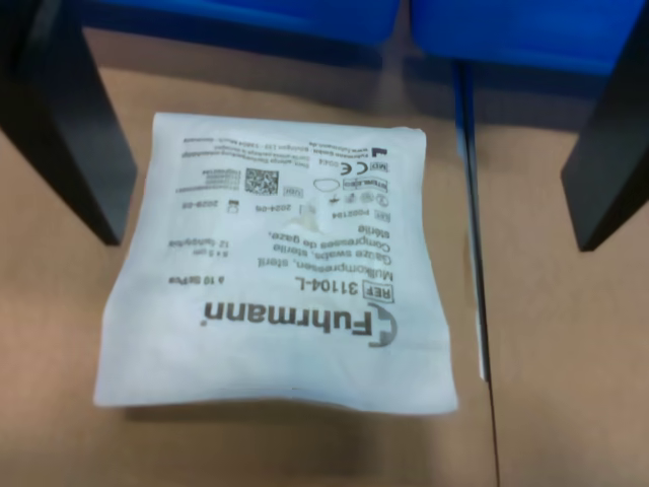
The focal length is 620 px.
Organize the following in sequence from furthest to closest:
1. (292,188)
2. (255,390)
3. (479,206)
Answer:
1. (479,206)
2. (292,188)
3. (255,390)

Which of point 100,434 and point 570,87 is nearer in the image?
point 100,434

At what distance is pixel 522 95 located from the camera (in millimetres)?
229

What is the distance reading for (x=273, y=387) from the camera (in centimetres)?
12.7

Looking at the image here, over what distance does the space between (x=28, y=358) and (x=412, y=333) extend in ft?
0.297

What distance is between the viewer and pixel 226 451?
0.465 feet

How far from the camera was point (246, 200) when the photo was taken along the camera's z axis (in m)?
0.151

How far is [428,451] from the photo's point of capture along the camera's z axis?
0.482ft

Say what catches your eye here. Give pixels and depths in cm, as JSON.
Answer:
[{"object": "cotton packet", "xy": [275, 264], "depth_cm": 14.2}]

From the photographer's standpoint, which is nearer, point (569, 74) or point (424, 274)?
point (424, 274)

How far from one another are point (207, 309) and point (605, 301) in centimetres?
11.3

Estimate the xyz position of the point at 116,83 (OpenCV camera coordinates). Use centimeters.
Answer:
(-7.0, -5.2, 20.8)

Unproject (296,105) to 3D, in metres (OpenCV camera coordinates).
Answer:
(-0.010, -0.047, 0.212)

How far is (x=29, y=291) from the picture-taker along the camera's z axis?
0.161m

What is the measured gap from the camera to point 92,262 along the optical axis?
0.554 feet

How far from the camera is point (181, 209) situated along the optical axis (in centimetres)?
14.8

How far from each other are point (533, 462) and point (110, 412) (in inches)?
3.89

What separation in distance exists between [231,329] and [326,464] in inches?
1.55
